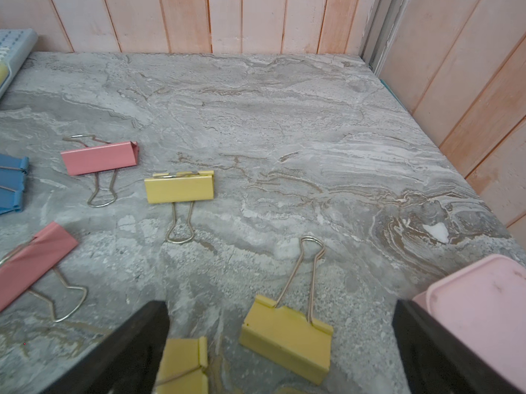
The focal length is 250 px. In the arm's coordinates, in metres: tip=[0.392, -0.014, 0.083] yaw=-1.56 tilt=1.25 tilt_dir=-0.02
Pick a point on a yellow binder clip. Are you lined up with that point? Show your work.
Yellow binder clip: pixel (288, 337)
Going straight down, the gripper lands at: (274, 352)
Error right in the image ≈ 0.008 m
Error up in the image ≈ 0.007 m
Image right, in the arm's axes = (cos(yaw), sin(yaw)) = (cos(-1.56), sin(-1.56)) = (0.011, -1.000)
Image up, in the arm's axes = (-sin(yaw), cos(yaw)) = (1.000, 0.011)
Move = error right * image right + error up * image up = 0.008 * (0.011, -1.000) + 0.007 * (1.000, 0.011) = (0.007, -0.008) m
New position = tip + move = (0.392, -0.014) + (0.007, -0.008) = (0.399, -0.022) m
Length of the move = sqrt(0.007^2 + (-0.008)^2) = 0.011 m
Lined up (within 0.02 m)? 0.011 < 0.02, so yes
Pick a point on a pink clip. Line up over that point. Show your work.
Pink clip: pixel (9, 279)
Going straight down, the gripper lands at: (274, 352)
Error right in the image ≈ -0.156 m
Error up in the image ≈ 0.029 m
Image right, in the arm's axes = (cos(yaw), sin(yaw)) = (cos(-1.56), sin(-1.56)) = (0.011, -1.000)
Image up, in the arm's axes = (-sin(yaw), cos(yaw)) = (1.000, 0.011)
Move = error right * image right + error up * image up = -0.156 * (0.011, -1.000) + 0.029 * (1.000, 0.011) = (0.027, 0.156) m
New position = tip + move = (0.392, -0.014) + (0.027, 0.156) = (0.419, 0.142) m
Length of the move = sqrt(0.027^2 + 0.156^2) = 0.158 m
Lined up to begin with (within 0.02 m)? 0.158 >= 0.02, so no
